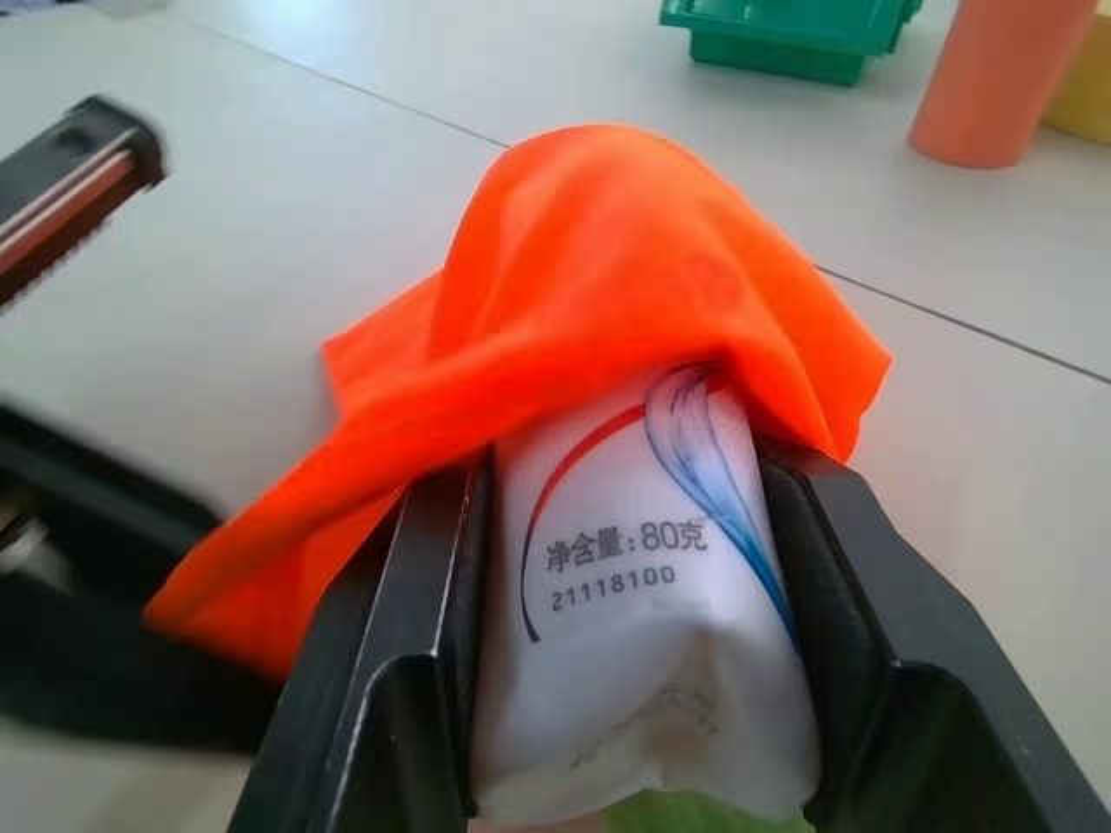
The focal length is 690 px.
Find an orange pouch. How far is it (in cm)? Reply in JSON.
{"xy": [591, 294], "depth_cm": 8.0}
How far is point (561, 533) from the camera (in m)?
0.067
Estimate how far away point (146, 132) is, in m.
0.110
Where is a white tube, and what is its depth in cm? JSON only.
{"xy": [634, 608], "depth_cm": 5.9}
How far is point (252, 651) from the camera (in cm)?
9.0
